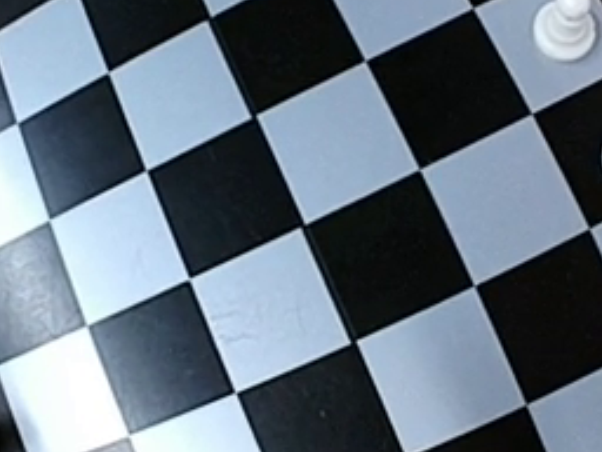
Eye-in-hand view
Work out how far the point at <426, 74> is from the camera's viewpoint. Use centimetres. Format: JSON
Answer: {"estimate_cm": 19.8}
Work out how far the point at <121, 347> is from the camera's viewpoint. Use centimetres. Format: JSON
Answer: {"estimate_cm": 20.5}
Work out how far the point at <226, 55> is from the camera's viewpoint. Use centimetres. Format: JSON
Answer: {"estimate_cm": 20.9}
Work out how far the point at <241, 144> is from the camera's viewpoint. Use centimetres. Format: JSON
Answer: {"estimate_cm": 20.5}
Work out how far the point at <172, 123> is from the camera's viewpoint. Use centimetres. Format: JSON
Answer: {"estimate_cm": 21.0}
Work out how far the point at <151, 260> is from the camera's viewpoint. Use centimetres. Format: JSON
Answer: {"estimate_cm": 20.6}
